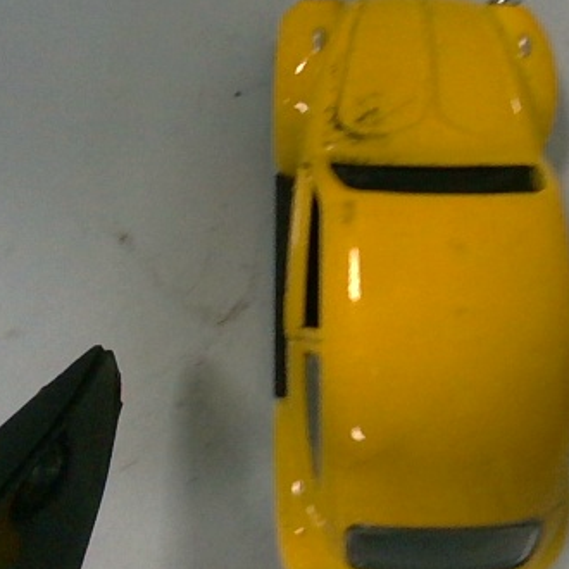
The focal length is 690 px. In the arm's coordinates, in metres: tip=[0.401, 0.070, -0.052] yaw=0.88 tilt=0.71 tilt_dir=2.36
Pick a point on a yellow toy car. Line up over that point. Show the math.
Yellow toy car: at (423, 312)
Going straight down, the gripper lands at: (364, 351)
Offset right in the picture ≈ 0.003 m
Offset up in the picture ≈ 0.005 m
Picture right, in the arm's axes = (cos(yaw), sin(yaw)) = (cos(0.88), sin(0.88)) = (0.637, 0.771)
Picture up, in the arm's axes = (-sin(yaw), cos(yaw)) = (-0.771, 0.637)
Move = offset right * picture right + offset up * picture up = 0.003 * (0.637, 0.771) + 0.005 * (-0.771, 0.637) = (-0.002, 0.005) m
New position = tip + move = (0.401, 0.070) + (-0.002, 0.005) = (0.399, 0.075) m
Distance to move = sqrt((-0.002)^2 + 0.005^2) = 0.005 m
Lined up already (within 0.02 m)? 0.005 < 0.02, so yes
